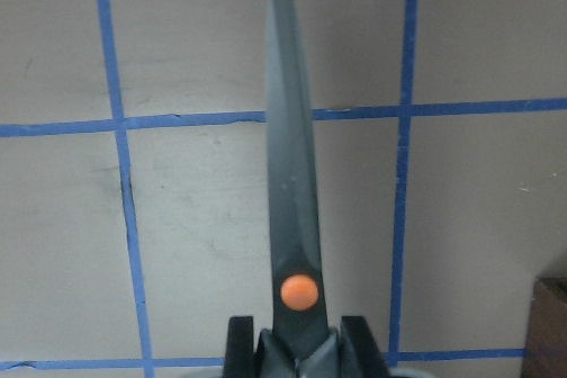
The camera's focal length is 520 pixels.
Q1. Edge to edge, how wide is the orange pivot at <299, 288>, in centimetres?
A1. 1.0 centimetres

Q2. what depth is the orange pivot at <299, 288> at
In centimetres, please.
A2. 14.3 centimetres

